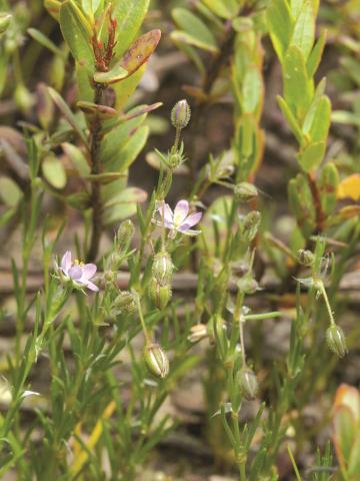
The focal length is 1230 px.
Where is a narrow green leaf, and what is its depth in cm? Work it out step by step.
Location: (297, 82)
Edges: (292, 45), (301, 118)
Size in the image = √((301 - 292)² + (118 - 45)²) = 74 px
Physical size ≈ 1.3 cm
Distance = focal length · physical size / size in the image = 1230 · 1.3 / 74 = 21.6 cm
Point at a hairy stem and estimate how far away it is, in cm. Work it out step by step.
Location: (96, 184)
Edges: (92, 261), (98, 84)
Size in the image = √((98 - 92)² + (261 - 84)²) = 177 px
Physical size ≈ 3.4 cm
Distance = focal length · physical size / size in the image = 1230 · 3.4 / 177 = 23.6 cm
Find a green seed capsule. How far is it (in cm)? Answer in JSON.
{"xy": [336, 340], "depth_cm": 19.6}
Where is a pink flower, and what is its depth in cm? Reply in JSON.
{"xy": [179, 218], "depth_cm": 20.1}
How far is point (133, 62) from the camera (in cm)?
20.5
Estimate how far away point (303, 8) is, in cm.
21.8
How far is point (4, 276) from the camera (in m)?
0.27
